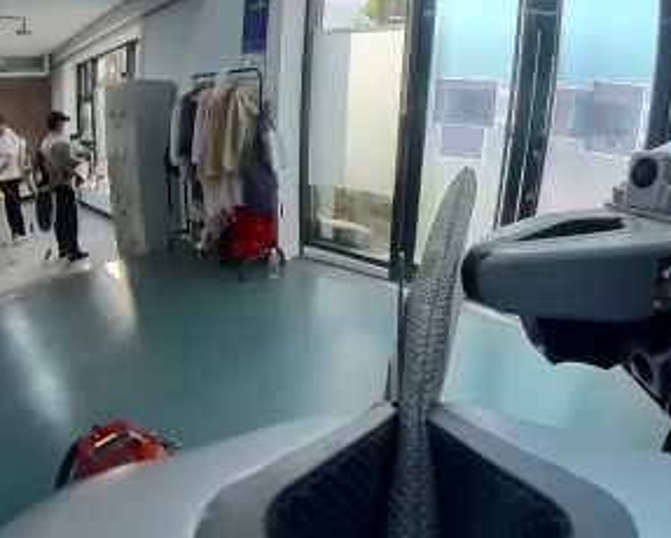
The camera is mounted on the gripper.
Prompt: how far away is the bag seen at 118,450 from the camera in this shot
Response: Maybe 75.5 cm.

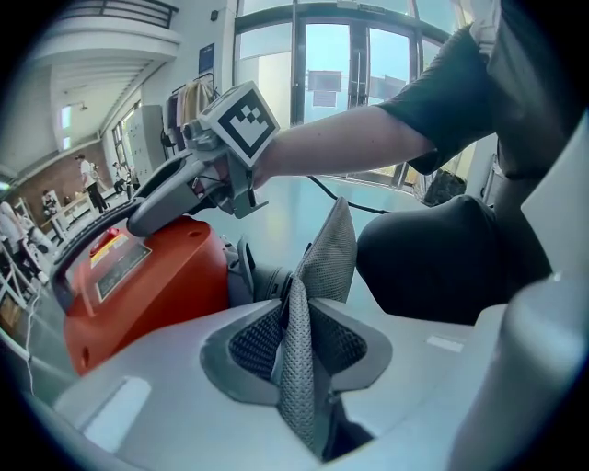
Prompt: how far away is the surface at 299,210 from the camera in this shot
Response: Maybe 114.0 cm.

